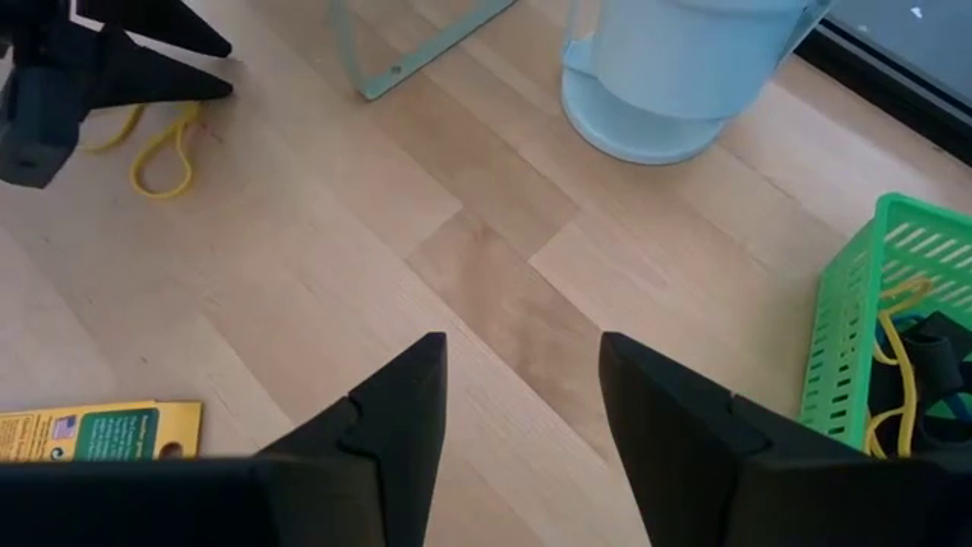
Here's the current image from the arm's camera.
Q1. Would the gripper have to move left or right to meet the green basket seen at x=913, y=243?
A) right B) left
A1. A)

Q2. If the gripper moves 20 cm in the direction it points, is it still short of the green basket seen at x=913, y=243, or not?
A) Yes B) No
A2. B)

